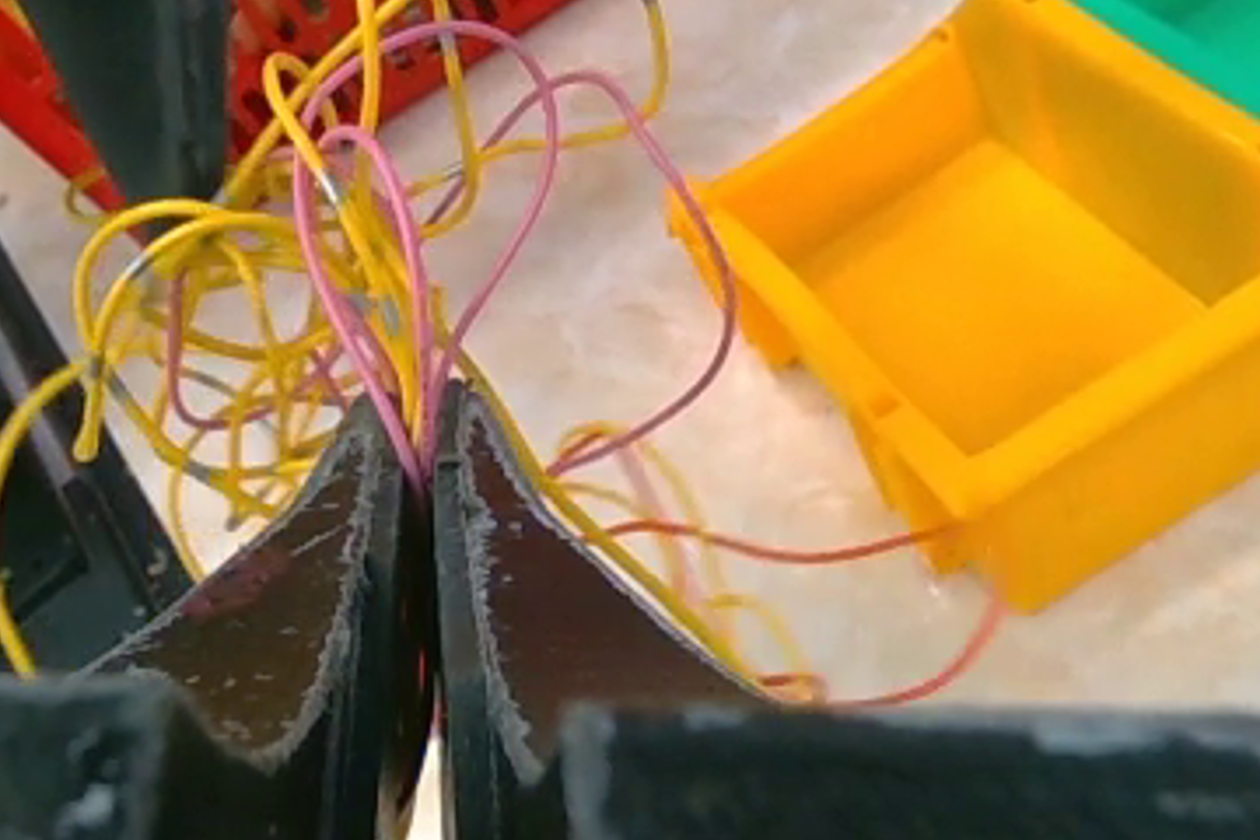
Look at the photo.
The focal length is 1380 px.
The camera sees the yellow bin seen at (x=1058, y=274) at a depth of 41.6 cm.
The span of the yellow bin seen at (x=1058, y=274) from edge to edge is 12.2 cm.
